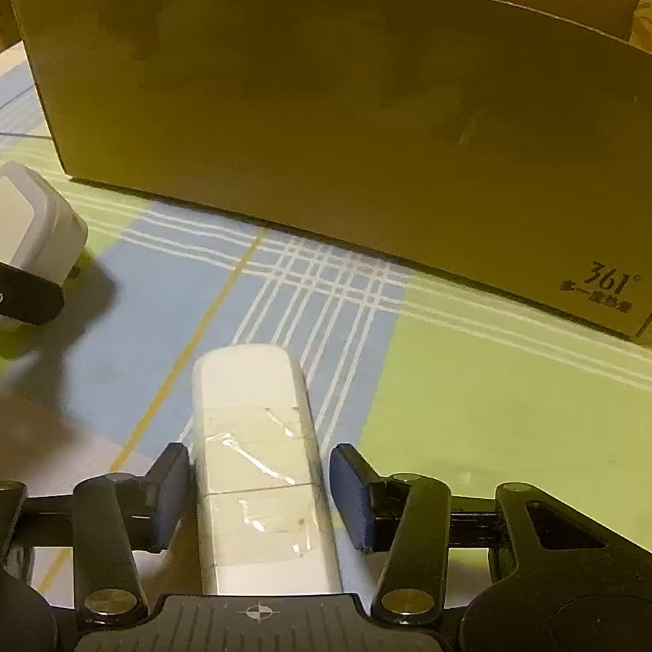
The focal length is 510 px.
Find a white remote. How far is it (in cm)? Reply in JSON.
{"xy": [265, 521], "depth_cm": 12.6}
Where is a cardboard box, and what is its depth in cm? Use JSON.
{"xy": [491, 114], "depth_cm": 15.2}
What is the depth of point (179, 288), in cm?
22.4
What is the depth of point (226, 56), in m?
0.180
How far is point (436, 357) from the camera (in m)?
0.195
